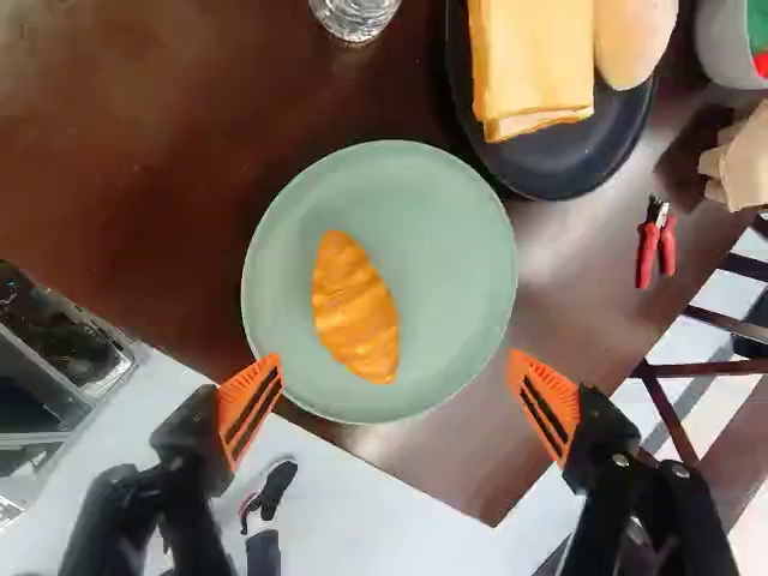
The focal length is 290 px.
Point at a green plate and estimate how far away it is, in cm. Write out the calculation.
Location: (450, 282)
Endpoints: (378, 142), (378, 423)
Apparent size = 423 - 142 = 281 px
True size ~ 25.1 cm
Depth = focal length * true size / apparent size = 290 * 25.1 / 281 = 25.9 cm
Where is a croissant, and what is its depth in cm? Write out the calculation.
Location: (357, 307)
Endpoints: (354, 239), (354, 373)
Apparent size = 373 - 239 = 134 px
True size ~ 11.0 cm
Depth = focal length * true size / apparent size = 290 * 11.0 / 134 = 23.8 cm
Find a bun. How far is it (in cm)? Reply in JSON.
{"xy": [630, 36], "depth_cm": 22.8}
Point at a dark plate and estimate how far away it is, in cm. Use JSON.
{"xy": [564, 168], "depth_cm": 29.4}
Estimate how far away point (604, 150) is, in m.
0.30
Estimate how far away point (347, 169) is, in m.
0.22
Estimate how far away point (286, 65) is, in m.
0.20
